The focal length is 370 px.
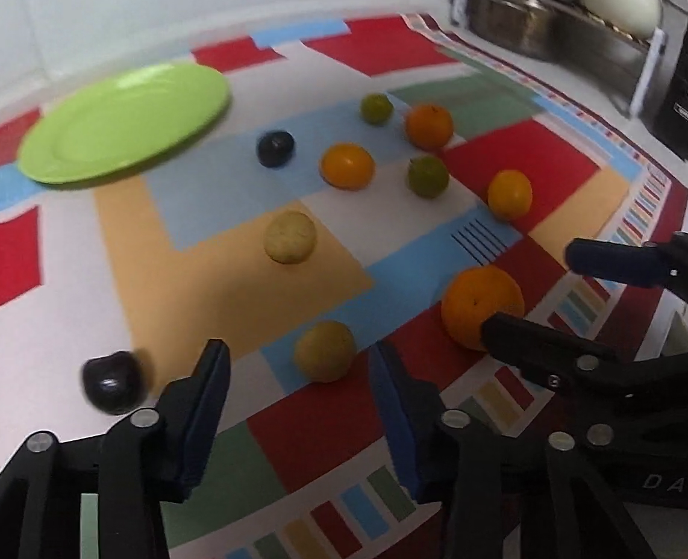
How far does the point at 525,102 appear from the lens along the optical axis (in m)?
0.375

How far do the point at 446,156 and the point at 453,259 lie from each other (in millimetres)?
110

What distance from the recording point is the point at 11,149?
0.250 meters

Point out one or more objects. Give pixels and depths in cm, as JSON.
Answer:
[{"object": "yellowish fruit", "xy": [325, 350], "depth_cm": 15.0}, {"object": "dark plum", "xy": [112, 382], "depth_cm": 12.8}]

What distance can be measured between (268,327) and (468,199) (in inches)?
6.48

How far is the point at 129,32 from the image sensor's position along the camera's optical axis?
0.319 metres

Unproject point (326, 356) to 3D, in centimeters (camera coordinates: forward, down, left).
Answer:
(15.0, 3.2, 0.7)

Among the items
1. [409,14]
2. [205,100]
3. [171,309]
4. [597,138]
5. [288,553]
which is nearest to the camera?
[288,553]

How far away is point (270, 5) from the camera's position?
405 mm

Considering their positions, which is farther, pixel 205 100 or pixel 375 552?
pixel 205 100

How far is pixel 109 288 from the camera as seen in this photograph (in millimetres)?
179

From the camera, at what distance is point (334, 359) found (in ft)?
0.495

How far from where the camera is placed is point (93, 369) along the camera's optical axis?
0.127 m

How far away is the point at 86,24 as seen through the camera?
0.274 m

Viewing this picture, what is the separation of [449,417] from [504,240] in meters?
0.176

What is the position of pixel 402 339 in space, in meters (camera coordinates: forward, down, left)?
(0.179, 0.029, -0.029)

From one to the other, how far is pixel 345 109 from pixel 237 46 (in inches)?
8.37

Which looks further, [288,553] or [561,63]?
[561,63]
